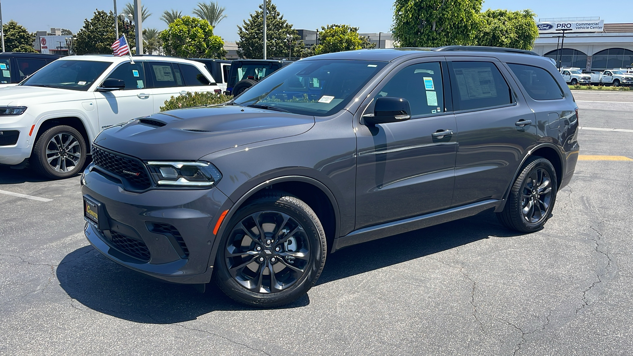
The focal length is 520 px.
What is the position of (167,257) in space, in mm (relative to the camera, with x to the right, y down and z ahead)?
(-935, 499, 3283)

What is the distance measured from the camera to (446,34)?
27594 mm

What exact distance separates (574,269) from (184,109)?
3.60 m

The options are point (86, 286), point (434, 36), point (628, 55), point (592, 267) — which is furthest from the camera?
point (628, 55)

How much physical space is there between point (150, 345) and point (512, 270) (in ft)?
9.96

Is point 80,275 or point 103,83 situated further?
point 103,83

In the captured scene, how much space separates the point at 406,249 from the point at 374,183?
4.04ft

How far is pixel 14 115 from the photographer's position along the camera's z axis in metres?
7.14

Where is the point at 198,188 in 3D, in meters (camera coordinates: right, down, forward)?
(-0.73, 0.06, 3.23)

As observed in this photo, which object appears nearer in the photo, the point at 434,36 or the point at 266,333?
the point at 266,333

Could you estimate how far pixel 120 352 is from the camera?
3.03 meters

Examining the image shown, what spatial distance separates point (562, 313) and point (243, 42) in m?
54.2

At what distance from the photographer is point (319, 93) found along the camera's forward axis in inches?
170

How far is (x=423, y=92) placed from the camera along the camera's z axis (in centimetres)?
448

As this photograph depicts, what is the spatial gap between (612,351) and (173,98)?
7.61 meters

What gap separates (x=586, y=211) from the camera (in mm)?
6547

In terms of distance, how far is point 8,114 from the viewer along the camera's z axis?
7129mm

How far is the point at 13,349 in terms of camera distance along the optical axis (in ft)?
9.92

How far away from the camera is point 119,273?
4.15 metres

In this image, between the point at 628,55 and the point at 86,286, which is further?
the point at 628,55

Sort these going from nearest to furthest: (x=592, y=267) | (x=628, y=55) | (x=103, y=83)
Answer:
1. (x=592, y=267)
2. (x=103, y=83)
3. (x=628, y=55)

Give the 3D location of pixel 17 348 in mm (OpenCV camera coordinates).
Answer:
(-1731, 989, 3037)

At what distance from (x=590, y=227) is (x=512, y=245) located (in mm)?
1280
